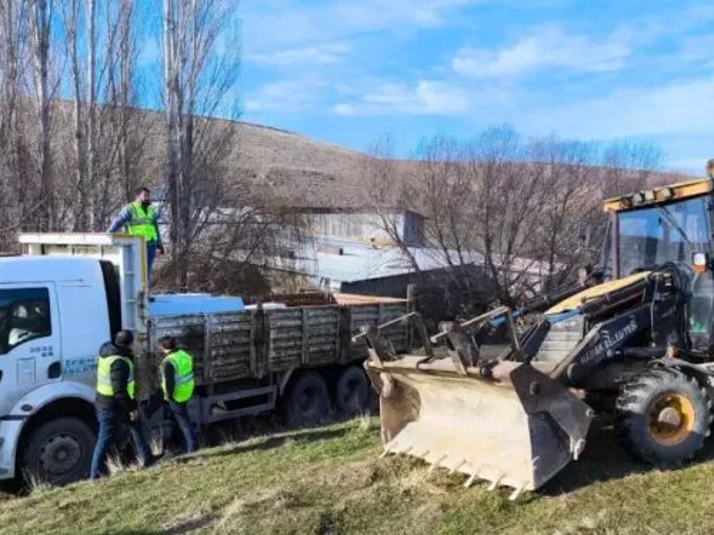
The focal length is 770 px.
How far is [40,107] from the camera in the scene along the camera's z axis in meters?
14.5

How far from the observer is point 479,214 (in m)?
19.1

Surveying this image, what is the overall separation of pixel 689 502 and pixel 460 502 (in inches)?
63.2

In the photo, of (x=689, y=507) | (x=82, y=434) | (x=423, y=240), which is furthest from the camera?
(x=423, y=240)

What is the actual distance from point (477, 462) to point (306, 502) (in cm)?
136

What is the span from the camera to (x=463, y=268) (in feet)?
62.0

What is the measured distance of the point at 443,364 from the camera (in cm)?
605

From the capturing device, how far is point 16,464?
290 inches

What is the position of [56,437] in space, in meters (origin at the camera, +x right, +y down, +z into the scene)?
(-2.94, 1.66, 7.64)

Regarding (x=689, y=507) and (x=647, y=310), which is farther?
(x=647, y=310)

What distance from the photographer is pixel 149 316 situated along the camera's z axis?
8500mm

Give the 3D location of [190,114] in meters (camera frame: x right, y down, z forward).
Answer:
(-3.88, -3.57, 18.13)

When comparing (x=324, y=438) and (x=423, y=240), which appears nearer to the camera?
(x=324, y=438)

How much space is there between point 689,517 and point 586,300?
223cm

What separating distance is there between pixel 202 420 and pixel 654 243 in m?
5.39

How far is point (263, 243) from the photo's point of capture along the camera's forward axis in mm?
18638

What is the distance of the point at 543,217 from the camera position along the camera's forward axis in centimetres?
1924

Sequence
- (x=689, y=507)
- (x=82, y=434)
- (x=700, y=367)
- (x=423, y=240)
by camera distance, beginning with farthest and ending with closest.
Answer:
1. (x=423, y=240)
2. (x=82, y=434)
3. (x=700, y=367)
4. (x=689, y=507)

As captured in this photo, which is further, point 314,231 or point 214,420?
point 314,231

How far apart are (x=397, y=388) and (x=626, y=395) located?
198 cm

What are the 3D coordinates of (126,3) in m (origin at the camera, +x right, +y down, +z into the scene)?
(-4.97, -5.70, 16.78)

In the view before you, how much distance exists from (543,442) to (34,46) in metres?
12.9

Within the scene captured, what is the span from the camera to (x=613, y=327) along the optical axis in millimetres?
6698
